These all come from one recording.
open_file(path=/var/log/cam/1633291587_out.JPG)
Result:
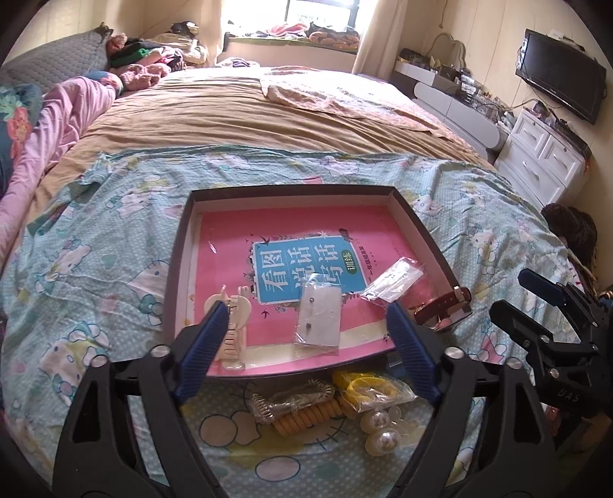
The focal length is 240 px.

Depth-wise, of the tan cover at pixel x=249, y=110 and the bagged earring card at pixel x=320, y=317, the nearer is the bagged earring card.
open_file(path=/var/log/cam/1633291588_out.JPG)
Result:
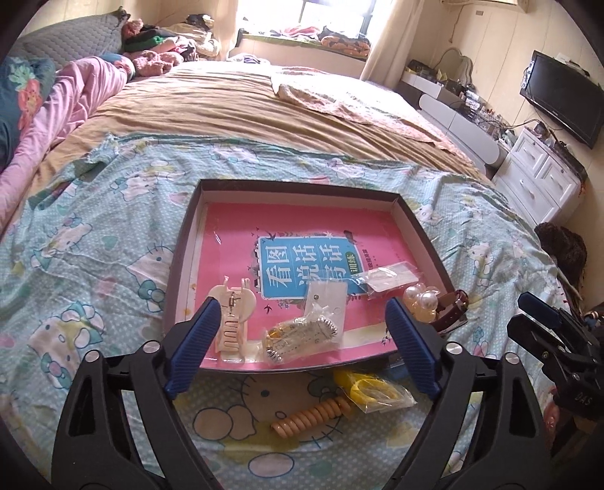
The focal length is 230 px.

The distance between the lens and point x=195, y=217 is 0.259 m.
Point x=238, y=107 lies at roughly 0.557 m from the camera.
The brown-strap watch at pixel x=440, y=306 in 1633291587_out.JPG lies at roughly 0.193 m from the camera.
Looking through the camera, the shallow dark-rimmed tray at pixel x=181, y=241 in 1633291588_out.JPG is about 0.210 m away.
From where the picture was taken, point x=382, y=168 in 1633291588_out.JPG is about 0.468 m away.
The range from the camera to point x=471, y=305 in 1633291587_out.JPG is 0.262 m.
